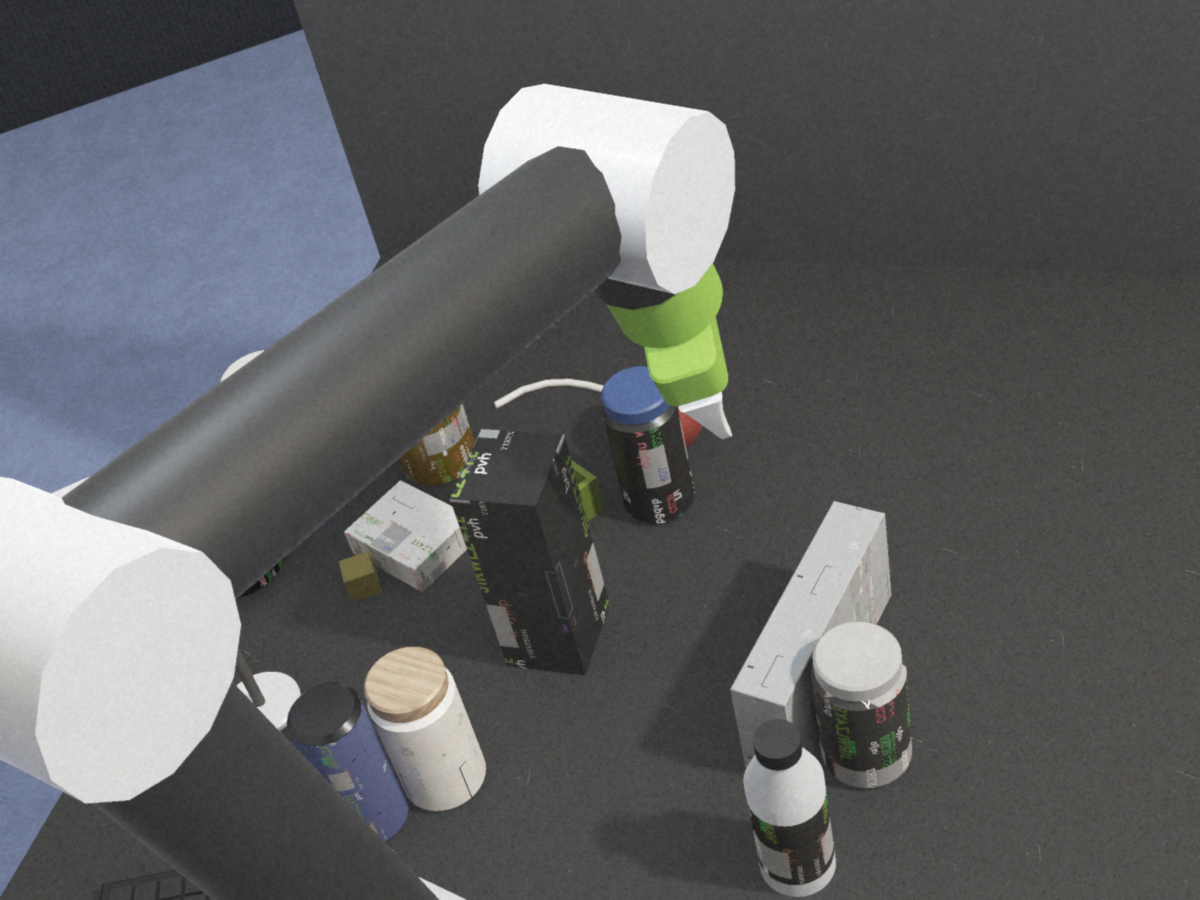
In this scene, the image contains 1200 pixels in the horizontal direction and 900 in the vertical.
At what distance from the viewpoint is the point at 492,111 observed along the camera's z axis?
1547 millimetres

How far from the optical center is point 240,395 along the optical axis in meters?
0.709

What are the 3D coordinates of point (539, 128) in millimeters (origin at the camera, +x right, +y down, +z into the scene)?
(-34, -183, 909)

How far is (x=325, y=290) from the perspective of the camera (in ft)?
9.007

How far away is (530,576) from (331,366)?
46.8 cm

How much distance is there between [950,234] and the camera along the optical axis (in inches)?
58.97

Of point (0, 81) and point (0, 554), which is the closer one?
point (0, 554)

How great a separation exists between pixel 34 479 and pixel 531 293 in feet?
6.240

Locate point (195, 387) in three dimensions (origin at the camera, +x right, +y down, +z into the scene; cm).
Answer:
(-66.3, -10.2, 261.4)

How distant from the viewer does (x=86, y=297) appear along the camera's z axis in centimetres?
286.0

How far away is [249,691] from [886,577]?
1.661 ft

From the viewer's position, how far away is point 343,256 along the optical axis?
2.809m

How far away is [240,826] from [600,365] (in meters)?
0.841

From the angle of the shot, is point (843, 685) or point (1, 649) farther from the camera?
point (843, 685)

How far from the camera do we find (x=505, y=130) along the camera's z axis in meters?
0.918

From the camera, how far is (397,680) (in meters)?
1.114

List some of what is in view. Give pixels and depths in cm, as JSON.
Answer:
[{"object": "jar", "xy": [424, 728], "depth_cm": 110.7}]

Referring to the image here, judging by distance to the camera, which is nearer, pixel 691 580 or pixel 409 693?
pixel 409 693
